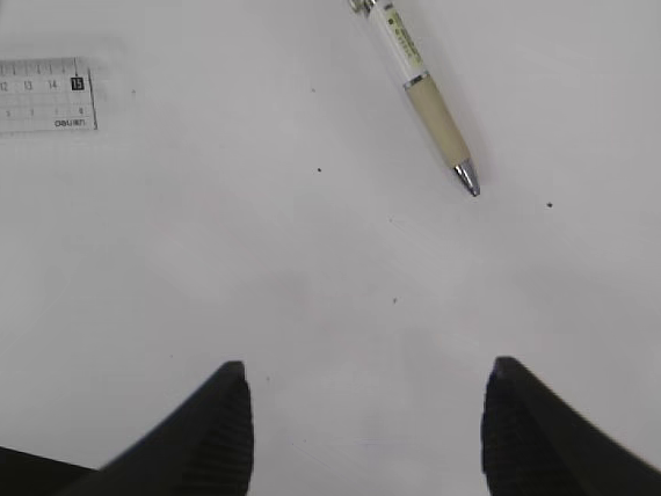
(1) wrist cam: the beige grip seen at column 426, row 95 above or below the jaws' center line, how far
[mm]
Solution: Up 38 mm.
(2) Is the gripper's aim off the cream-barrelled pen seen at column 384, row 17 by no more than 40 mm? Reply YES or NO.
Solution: NO.
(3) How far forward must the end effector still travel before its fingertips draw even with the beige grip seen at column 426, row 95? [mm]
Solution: 134 mm.
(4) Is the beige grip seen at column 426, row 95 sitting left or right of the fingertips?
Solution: Right.
